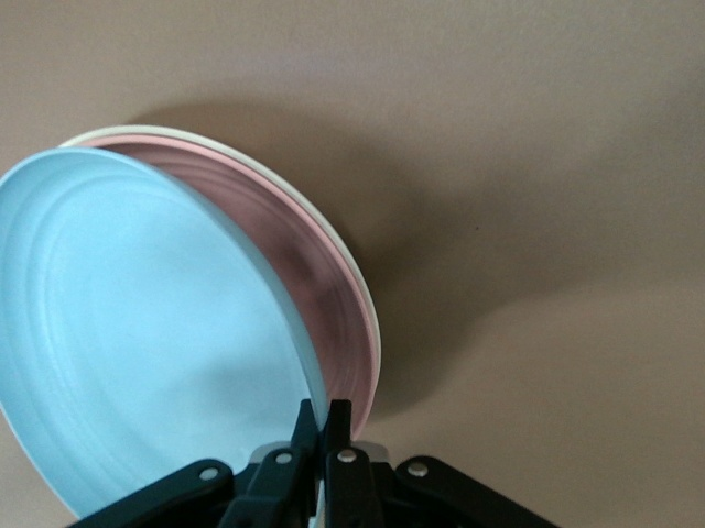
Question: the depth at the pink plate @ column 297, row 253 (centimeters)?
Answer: approx. 17.8 centimeters

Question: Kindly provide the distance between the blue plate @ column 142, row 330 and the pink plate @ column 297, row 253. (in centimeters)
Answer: approx. 7.9 centimeters

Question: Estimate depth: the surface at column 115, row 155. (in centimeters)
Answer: approx. 14.2 centimeters

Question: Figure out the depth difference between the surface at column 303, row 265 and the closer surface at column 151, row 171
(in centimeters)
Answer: approx. 4.3 centimeters

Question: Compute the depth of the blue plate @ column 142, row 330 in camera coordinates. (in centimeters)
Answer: approx. 18.9 centimeters

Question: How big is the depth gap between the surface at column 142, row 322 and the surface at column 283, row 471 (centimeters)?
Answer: approx. 7.6 centimeters

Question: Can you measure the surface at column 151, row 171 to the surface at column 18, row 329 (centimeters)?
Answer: approx. 12.6 centimeters

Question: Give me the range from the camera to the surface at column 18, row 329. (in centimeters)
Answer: approx. 19.8 centimeters

